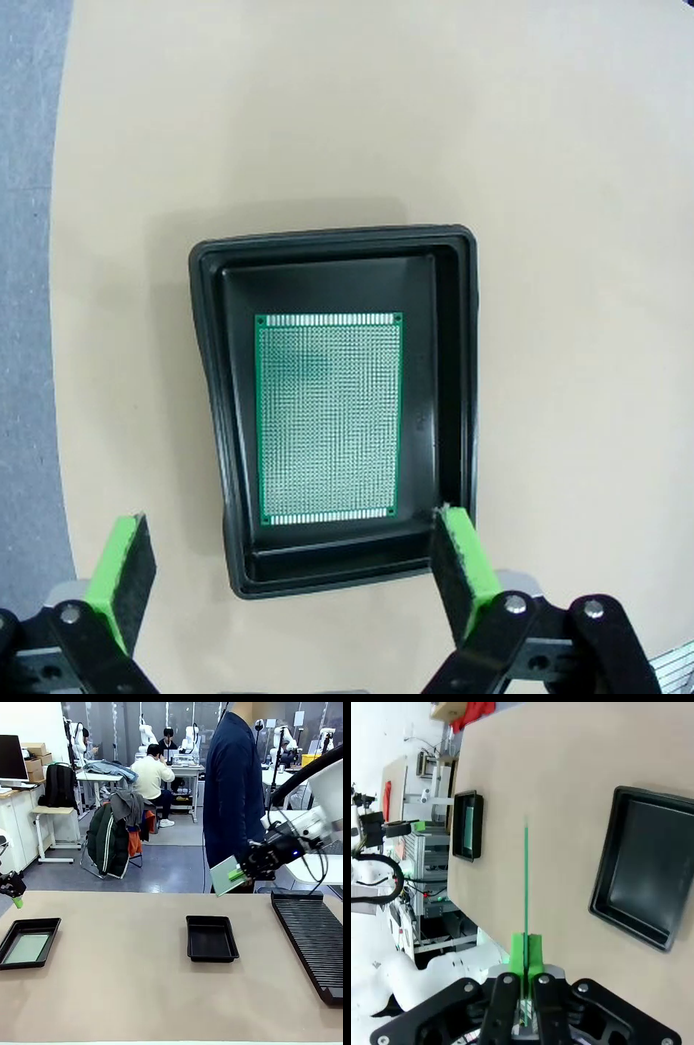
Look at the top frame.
camera to the board seen at (329,417) distance pls 284 mm
To grasp the board seen at (329,417), what opening width is needed? 79 mm
